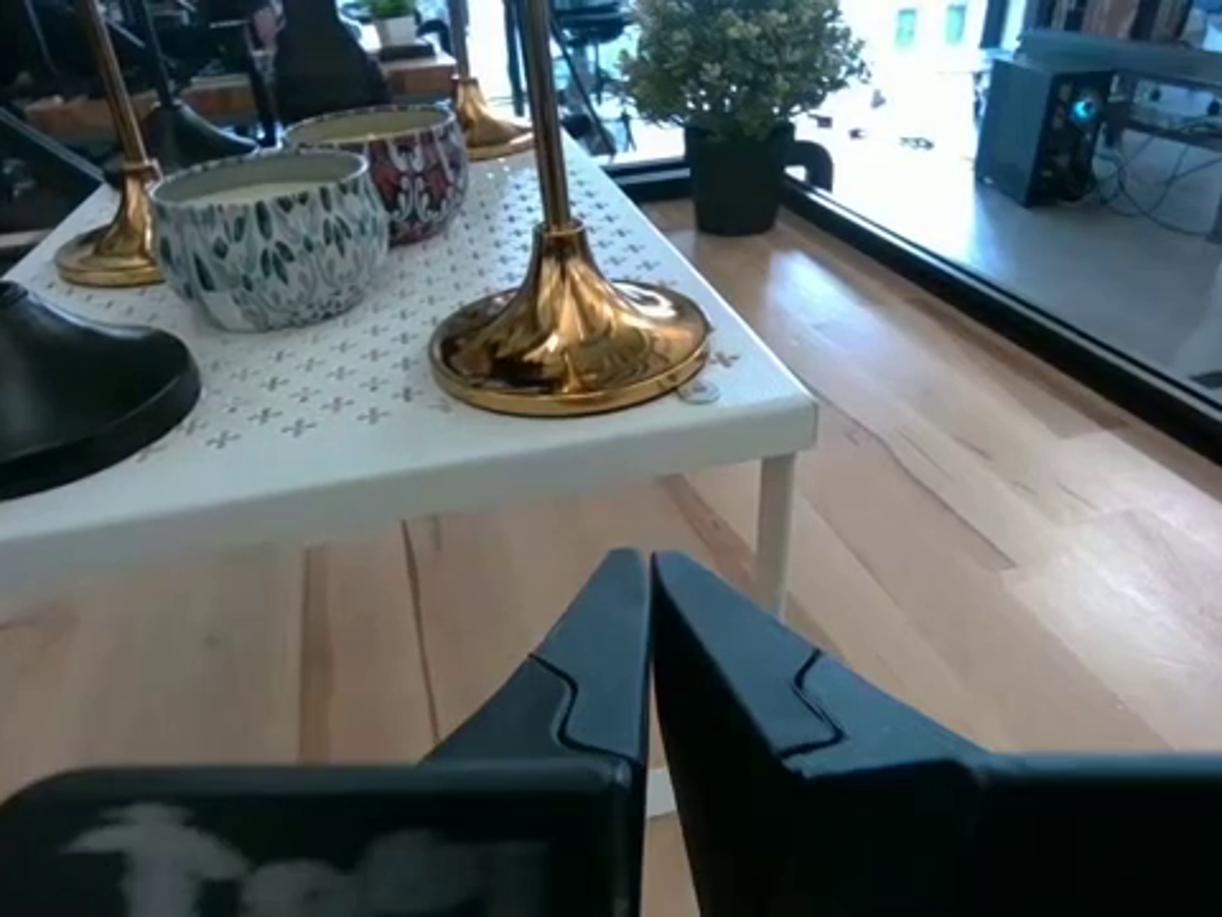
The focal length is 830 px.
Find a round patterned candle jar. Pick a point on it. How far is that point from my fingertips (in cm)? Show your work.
Where the fingertips would meet: pixel (667, 607), depth ≈ 10.9 cm
Round patterned candle jar: pixel (273, 220), depth ≈ 19.4 cm
Ahead = object depth - fingertip depth = 19.4 - 10.9 = 8.5 cm
Right of the fingertips ≈ -8.4 cm
Down from the fingertips ≈ -7.6 cm
Total distance = √(ahead² + right² + down²) = √(8.5² + (-8.4)² + (-7.6)²) = 14.2 cm
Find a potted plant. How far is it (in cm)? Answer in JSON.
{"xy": [744, 62], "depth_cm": 55.5}
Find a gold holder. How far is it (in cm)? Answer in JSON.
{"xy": [105, 258], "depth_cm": 25.9}
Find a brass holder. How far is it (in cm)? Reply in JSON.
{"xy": [574, 345], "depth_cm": 17.5}
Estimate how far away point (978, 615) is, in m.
0.310
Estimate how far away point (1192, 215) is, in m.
2.980
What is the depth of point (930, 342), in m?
0.493
